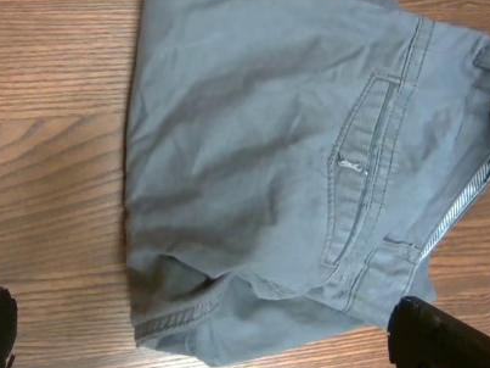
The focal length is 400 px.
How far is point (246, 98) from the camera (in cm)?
29.7
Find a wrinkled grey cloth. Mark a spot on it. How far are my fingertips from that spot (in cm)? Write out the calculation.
Where the fingertips would meet: at (202, 310), depth ≈ 9.5 cm
Wrinkled grey cloth: at (319, 146), depth ≈ 28.6 cm
Ahead = object depth − fingertip depth = 28.6 − 9.5 = 19.1 cm
Right of the fingertips ≈ 8.3 cm
Down from the fingertips ≈ -5.1 cm
Straight-line distance = √(ahead² + right² + down²) = √(19.1² + 8.3² + (-5.1)²) = 21.4 cm
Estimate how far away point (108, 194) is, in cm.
31.4
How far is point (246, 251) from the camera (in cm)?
26.7
